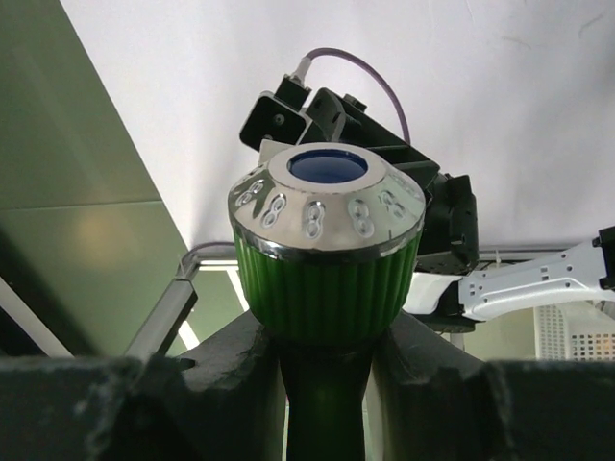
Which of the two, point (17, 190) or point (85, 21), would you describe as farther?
point (17, 190)

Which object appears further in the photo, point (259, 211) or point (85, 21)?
point (85, 21)

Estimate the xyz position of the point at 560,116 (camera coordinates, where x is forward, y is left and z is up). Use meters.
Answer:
(0.638, -0.406, 0.183)

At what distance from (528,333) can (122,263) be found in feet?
4.291

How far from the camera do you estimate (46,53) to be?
3.407 ft

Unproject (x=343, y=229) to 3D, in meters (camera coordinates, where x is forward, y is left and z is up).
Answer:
(0.071, -0.006, 0.000)

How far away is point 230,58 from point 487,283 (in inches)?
21.40

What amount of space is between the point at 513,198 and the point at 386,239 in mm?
771

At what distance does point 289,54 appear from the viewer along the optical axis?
26.70 inches

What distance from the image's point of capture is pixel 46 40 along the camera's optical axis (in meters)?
1.017

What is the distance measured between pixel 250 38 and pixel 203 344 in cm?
68.2

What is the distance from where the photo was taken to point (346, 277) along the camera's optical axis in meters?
0.074

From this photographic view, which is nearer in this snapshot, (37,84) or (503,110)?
(503,110)

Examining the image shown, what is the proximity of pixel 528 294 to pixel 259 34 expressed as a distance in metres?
0.553

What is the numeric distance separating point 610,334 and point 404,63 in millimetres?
614

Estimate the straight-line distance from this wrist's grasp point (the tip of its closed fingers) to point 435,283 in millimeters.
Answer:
330

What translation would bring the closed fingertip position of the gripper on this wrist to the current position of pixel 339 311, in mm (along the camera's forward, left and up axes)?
(-70, 1, 3)

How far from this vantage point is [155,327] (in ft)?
2.730

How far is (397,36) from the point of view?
2.045 feet

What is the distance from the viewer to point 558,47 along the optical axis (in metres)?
0.578

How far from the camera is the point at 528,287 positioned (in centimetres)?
47.7

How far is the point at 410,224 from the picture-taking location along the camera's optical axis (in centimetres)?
7.7

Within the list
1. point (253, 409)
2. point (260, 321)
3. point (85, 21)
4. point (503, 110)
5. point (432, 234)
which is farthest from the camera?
point (85, 21)

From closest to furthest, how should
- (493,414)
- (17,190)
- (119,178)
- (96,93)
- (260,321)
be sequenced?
1. (493,414)
2. (260,321)
3. (96,93)
4. (119,178)
5. (17,190)

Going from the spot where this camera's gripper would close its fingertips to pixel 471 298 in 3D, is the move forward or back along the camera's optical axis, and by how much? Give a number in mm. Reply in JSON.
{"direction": "forward", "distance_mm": 392}

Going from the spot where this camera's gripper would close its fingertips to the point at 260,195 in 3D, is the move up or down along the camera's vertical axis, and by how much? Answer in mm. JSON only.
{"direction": "up", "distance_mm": 25}

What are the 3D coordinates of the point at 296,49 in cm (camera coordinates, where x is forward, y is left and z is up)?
(67.0, 1.7, 29.3)
